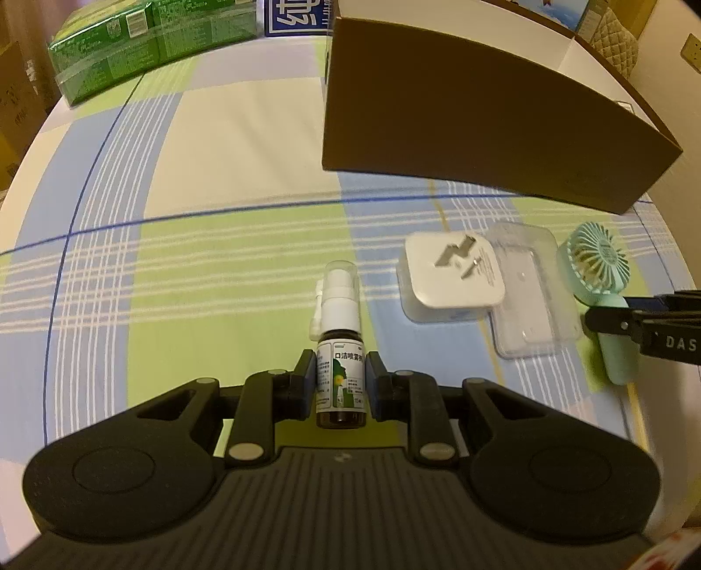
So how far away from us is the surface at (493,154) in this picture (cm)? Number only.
21.3

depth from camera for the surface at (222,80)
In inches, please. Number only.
11.1

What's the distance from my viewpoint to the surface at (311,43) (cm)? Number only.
33.7

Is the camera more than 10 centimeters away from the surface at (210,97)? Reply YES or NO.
YES

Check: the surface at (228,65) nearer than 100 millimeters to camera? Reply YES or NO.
NO

